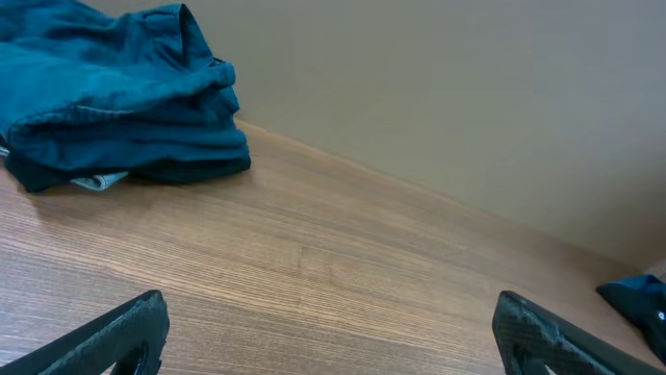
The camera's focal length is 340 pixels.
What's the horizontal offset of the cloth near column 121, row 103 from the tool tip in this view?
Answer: 18.0 cm left
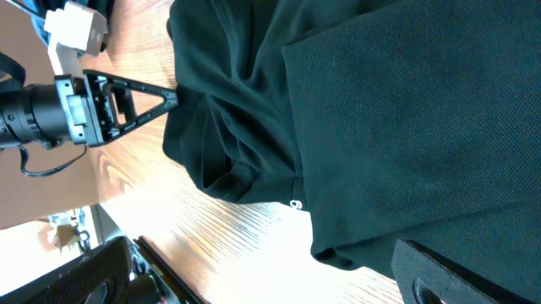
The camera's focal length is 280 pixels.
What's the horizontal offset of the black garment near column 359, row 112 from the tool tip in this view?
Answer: 4.6 cm right
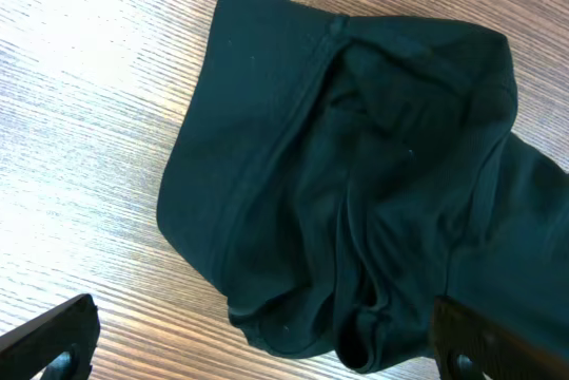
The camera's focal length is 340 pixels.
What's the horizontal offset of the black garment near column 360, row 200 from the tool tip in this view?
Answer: 6.3 cm right
